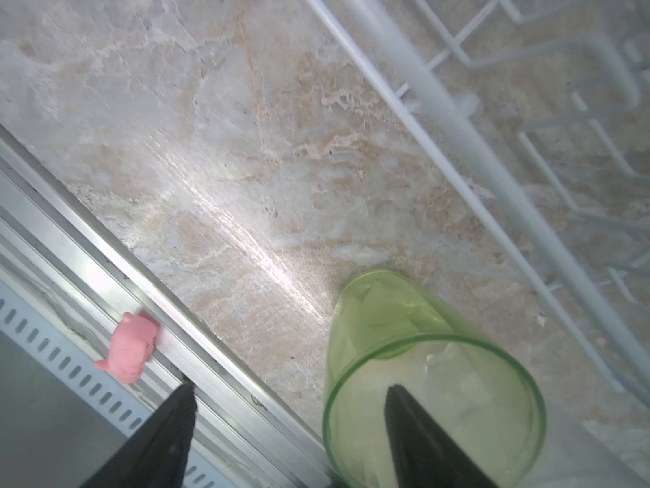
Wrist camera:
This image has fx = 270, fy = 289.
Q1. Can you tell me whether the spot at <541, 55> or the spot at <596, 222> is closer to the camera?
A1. The spot at <541, 55>, it seems.

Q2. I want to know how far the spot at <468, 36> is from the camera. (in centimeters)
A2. Maybe 15.7 cm.

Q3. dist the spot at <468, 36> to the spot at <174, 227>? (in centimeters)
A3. They're about 20.5 cm apart.

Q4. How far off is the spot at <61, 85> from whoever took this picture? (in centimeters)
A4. The depth is 15.2 cm.

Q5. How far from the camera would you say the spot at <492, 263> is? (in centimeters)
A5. The camera is 19.2 cm from the spot at <492, 263>.

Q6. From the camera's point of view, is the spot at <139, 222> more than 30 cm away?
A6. No

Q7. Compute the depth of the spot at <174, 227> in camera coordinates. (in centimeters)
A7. Looks like 17.9 cm.

